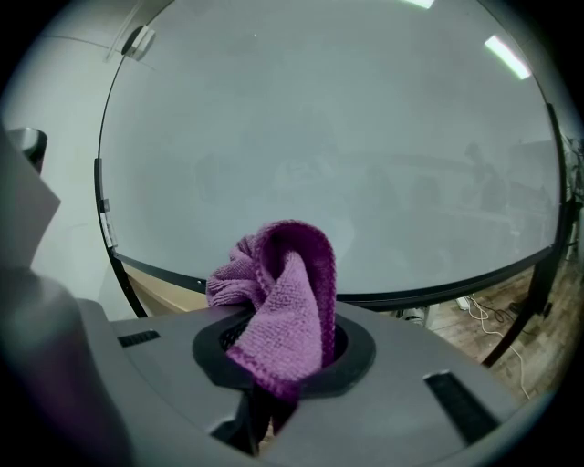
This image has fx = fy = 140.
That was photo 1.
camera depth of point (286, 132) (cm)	29.2
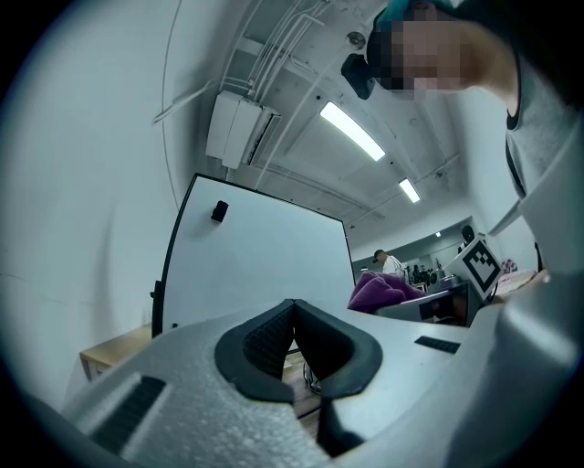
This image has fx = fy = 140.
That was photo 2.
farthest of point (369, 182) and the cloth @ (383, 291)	point (369, 182)
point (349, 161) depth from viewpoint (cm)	256.0
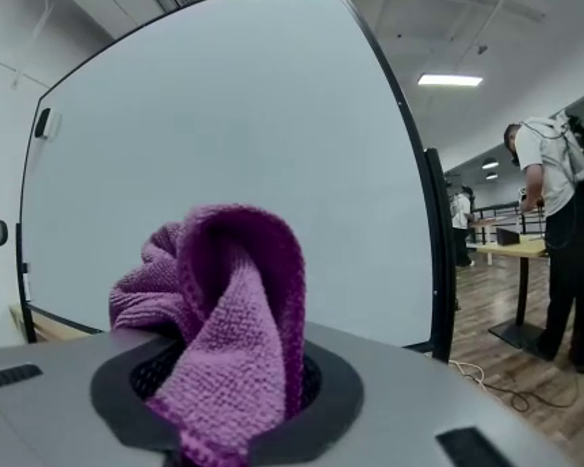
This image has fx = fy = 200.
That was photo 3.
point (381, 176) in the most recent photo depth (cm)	31.2
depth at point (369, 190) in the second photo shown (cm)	338.6
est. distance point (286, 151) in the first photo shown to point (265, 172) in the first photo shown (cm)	7.1
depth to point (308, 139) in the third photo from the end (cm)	28.6
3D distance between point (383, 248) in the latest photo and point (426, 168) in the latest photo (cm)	14.6
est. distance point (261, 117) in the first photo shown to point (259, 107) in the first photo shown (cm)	4.2
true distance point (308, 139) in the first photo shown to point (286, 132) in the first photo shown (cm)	5.9
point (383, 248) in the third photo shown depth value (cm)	31.2
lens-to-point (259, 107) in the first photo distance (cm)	29.6
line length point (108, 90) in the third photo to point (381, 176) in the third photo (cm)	69.0
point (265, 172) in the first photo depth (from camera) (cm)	32.0
